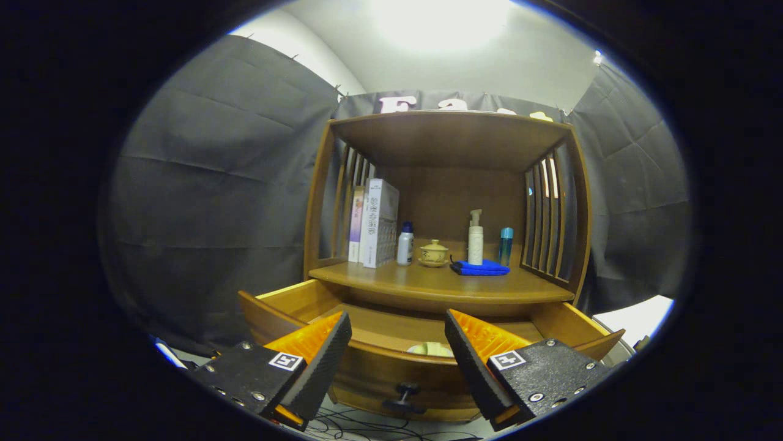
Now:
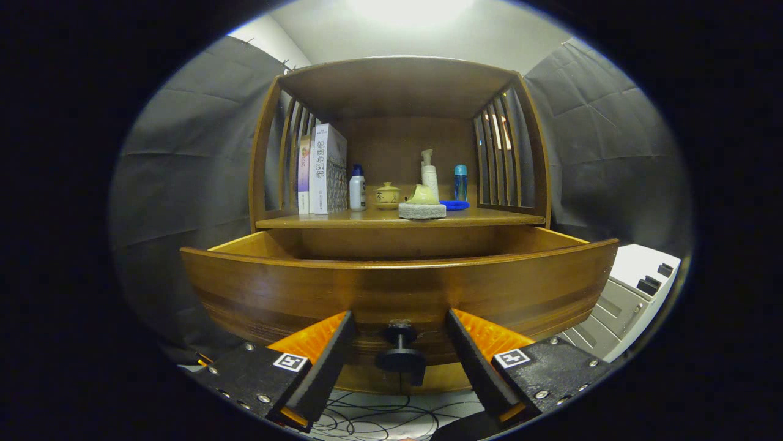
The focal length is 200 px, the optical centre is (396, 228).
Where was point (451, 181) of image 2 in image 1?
[497, 241]
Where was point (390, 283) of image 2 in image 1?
[411, 367]
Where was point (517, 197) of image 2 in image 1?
[556, 266]
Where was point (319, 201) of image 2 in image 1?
[369, 255]
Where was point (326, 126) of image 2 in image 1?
[380, 181]
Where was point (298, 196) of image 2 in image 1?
[349, 245]
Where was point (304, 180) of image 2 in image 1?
[357, 231]
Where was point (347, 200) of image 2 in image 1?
[394, 254]
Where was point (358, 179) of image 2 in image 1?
[407, 236]
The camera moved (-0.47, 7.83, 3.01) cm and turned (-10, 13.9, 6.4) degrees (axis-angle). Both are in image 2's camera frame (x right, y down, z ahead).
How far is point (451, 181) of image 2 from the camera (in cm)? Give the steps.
Match in image 1: (497, 241)
Lens distortion: too large to triangulate
Estimated depth ≈ 62.6 cm
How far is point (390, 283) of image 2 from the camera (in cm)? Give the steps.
Match in image 1: (411, 367)
Lens distortion: too large to triangulate
Estimated depth ≈ 14.2 cm
